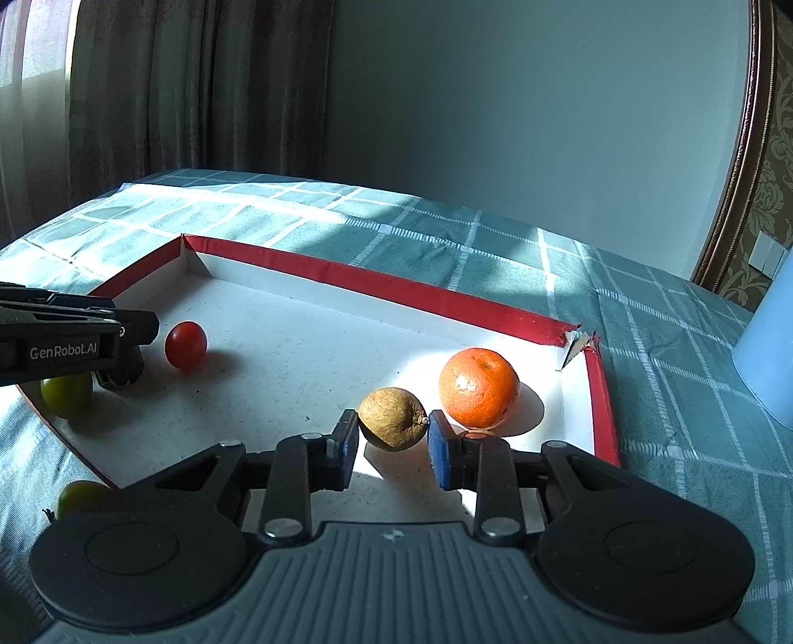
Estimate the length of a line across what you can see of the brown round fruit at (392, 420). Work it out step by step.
True size ≈ 2.6 cm
Edges: (377, 390), (406, 448)
Size in pixels = √((406 − 377)² + (448 − 390)²) = 65 px
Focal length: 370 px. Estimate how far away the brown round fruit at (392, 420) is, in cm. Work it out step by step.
Depth = focal length × true size / size in pixels = 370 × 2.6 / 65 = 14.8 cm
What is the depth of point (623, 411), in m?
0.212
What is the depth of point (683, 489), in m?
0.159
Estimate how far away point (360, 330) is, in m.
0.246
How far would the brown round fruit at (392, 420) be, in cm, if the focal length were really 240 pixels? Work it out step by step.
Depth = focal length × true size / size in pixels = 240 × 2.6 / 65 = 9.6 cm
